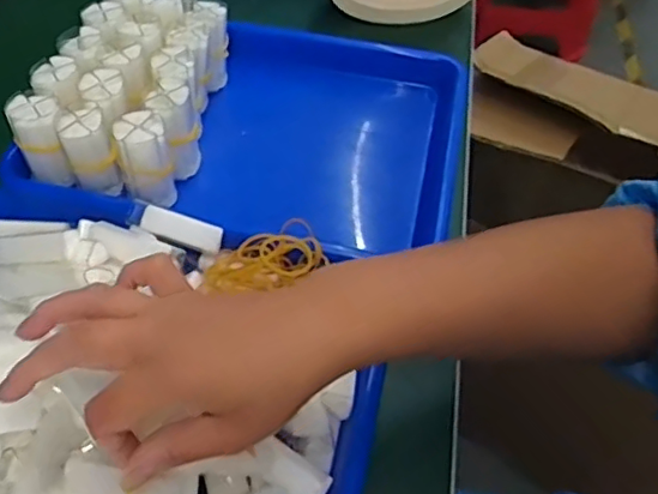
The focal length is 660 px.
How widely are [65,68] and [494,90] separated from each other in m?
0.618

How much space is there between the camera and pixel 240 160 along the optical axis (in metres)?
0.635

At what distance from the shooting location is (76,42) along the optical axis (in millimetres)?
491

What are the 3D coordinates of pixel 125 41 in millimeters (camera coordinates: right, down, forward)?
(-161, -162, 494)

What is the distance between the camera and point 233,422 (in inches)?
11.74

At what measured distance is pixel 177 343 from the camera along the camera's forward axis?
11.53 inches

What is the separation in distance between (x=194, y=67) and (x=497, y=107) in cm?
53.8

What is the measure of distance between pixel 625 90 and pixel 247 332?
2.743ft

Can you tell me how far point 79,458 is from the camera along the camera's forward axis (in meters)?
0.308

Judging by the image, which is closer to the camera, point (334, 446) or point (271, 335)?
point (271, 335)

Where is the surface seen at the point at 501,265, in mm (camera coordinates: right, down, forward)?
(78, 7, 326)

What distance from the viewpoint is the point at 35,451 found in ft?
1.061

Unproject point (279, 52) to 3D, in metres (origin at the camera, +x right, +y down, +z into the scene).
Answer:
(-0.046, -0.176, 0.586)

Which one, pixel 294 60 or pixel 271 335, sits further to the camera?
pixel 294 60

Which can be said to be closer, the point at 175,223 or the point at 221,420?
the point at 221,420

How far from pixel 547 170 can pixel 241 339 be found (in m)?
0.467

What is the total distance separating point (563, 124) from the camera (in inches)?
35.42

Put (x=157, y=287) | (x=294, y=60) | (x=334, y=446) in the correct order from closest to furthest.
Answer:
(x=157, y=287) → (x=334, y=446) → (x=294, y=60)

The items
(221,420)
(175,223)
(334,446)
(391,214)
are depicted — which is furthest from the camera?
(391,214)

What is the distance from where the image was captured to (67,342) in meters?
0.296

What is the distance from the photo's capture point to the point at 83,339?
0.296m

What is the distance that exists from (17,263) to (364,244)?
1.182 ft

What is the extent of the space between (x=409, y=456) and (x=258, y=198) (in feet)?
1.052
